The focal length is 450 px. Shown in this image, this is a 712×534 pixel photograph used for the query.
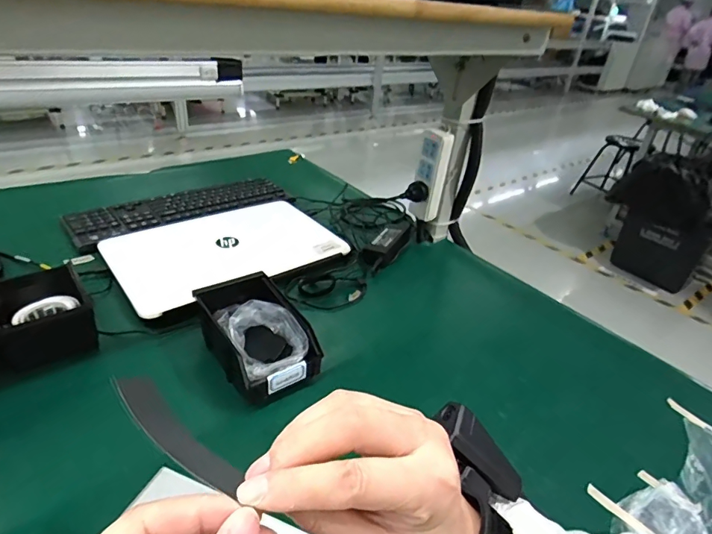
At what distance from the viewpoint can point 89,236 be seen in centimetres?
78.9

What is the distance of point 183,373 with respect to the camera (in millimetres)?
576

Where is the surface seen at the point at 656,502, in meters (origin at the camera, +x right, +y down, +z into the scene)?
(0.318, 0.249, 0.474)

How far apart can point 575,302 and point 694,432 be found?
2.17 meters

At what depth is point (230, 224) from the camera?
2.797ft

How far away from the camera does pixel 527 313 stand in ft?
2.36

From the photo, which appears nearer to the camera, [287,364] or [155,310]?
[287,364]

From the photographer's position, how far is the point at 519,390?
60.2cm

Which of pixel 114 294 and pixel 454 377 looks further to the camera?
pixel 114 294

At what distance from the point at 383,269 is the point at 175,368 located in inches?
15.31

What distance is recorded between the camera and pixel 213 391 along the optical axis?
0.56m

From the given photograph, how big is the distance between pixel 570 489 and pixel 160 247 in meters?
0.70

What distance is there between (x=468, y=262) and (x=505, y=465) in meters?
0.59

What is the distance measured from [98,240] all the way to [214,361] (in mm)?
365

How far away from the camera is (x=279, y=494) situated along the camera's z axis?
0.587 feet

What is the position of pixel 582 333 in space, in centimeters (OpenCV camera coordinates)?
(34.8, 10.1, 68.8)

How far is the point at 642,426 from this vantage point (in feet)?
1.90

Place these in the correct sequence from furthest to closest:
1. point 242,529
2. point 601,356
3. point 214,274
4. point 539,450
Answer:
point 214,274, point 601,356, point 539,450, point 242,529

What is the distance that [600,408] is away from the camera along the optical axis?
0.60m

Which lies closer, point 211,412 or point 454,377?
point 211,412

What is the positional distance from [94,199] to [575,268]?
7.686ft

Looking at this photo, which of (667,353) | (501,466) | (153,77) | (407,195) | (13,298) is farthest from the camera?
(667,353)

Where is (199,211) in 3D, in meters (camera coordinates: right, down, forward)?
(-0.312, -0.111, 0.895)
